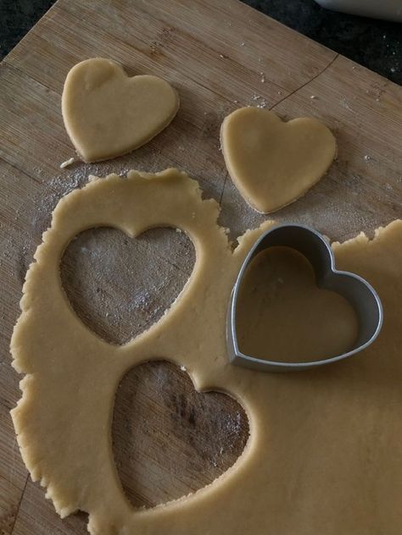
**Measure the width of the heart-shaped dough cutout at x=173, y=434 from the image.
1. 6.2cm
2. 11.5cm
3. 3.3cm**
1. 6.2cm

**For this image, determine the depth of the heart-shaped cookie at x=114, y=108.
1. 45.5cm
2. 71.5cm**
1. 45.5cm

**Am I right that the metal heart cookie cutter is wider than 10cm?
1. No
2. Yes**
1. No

**Determine whether the heart-shaped cookie at x=114, y=108 is narrower than 2cm.
1. No
2. Yes**
1. No

